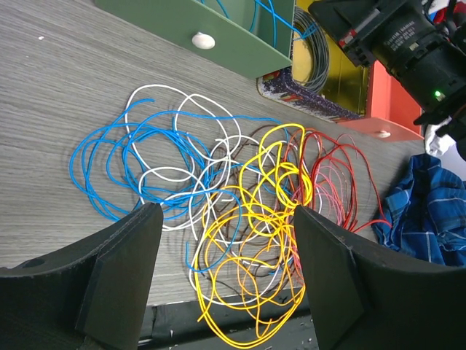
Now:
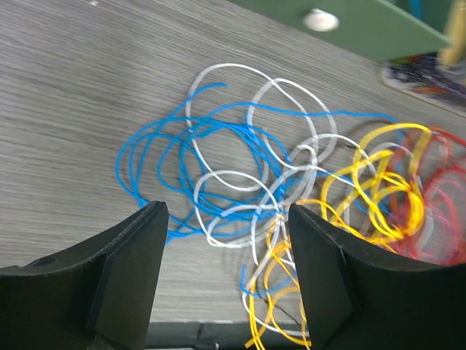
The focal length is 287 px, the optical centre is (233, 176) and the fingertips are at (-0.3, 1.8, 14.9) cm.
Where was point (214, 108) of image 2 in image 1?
[146, 118]
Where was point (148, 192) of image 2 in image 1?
[98, 189]
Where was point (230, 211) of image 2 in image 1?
[169, 200]
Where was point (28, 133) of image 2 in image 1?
out of view
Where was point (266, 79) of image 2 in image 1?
[184, 96]
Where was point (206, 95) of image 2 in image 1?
[139, 109]
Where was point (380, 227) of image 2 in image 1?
[286, 203]
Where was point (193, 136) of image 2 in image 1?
[132, 141]
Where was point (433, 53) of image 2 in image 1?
[287, 71]
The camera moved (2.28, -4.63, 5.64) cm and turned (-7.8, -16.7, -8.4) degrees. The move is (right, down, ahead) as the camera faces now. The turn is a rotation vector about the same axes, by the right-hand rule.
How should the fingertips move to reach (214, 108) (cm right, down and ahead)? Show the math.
Same point in image 1: (146, 118)
Lens distortion: small
With the camera's turn undone = (146, 118) rotated by (7.8, 16.7, 8.4) degrees = (243, 73)
Shift in y = 73 - 108 = -35 px
Pixels from centre = 73 - 176 = -103 px
Depth = (focal length · move down - pixels from centre · move ahead) / shift = (287 · (-4.63) - (-103) · 5.64) / (-35) = (-1328.81 - (-580.92)) / (-35) = -747.89 / (-35) = 21.4 cm
Right of the camera = (x - centre x) · depth / focal length = (214 - 233) · 21.4 / 287 = -1.4 cm
Down from the camera = (y - centre y) · depth / focal length = (108 - 176) · 21.4 / 287 = -5.1 cm
From the fingertips = (right, down, depth) - fingertips = (-1.4, -5.1, 21.4) - (-0.3, 1.8, 14.9) = (-1.1, -6.9, 6.5) cm
Between the fingers? no
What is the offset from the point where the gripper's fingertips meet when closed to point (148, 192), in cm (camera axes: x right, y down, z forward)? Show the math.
Same point in image 1: (98, 189)
Lens distortion: small
With the camera's turn undone = (98, 189) rotated by (7.8, 16.7, 8.4) degrees = (192, 138)
Shift in y = 138 - 192 = -54 px
Pixels from centre = 138 - 176 = -38 px
Depth = (focal length · move down - pixels from centre · move ahead) / shift = (287 · (-4.63) - (-38) · 5.64) / (-54) = (-1328.81 - (-214.32)) / (-54) = -1114.49 / (-54) = 20.6 cm
Right of the camera = (x - centre x) · depth / focal length = (148 - 233) · 20.6 / 287 = -6.1 cm
Down from the camera = (y - centre y) · depth / focal length = (192 - 176) · 20.6 / 287 = 1.1 cm
From the fingertips = (right, down, depth) - fingertips = (-6.1, 1.1, 20.6) - (-0.3, 1.8, 14.9) = (-5.8, -0.7, 5.7) cm
Between the fingers? no
